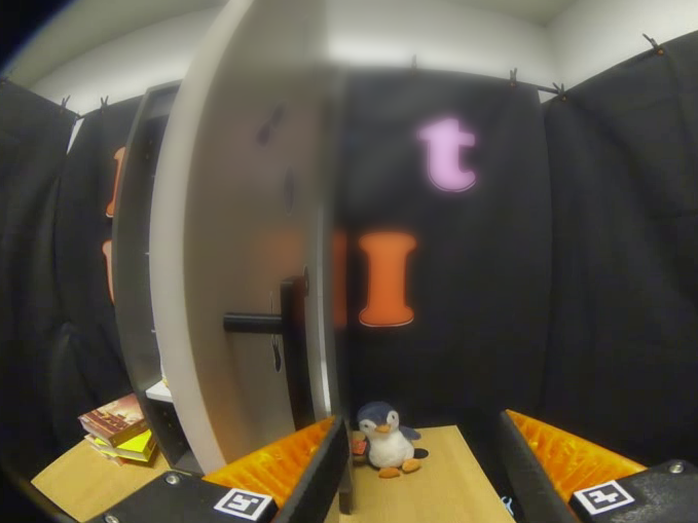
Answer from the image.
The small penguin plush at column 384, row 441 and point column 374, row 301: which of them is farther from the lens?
Point column 374, row 301.
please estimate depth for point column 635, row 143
Approximately 69.0 centimetres.
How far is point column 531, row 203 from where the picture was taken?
Approximately 104.0 centimetres.
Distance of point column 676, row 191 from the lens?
Approximately 56.9 centimetres.
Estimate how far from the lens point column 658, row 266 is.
Approximately 64.3 centimetres.
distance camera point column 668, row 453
Approximately 45.4 centimetres.
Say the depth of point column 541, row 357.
Approximately 102.7 centimetres.
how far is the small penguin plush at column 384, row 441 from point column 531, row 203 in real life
Approximately 98.6 centimetres.
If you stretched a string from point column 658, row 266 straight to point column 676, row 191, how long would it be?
Approximately 26.0 centimetres.
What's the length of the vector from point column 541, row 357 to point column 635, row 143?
Approximately 92.5 centimetres.
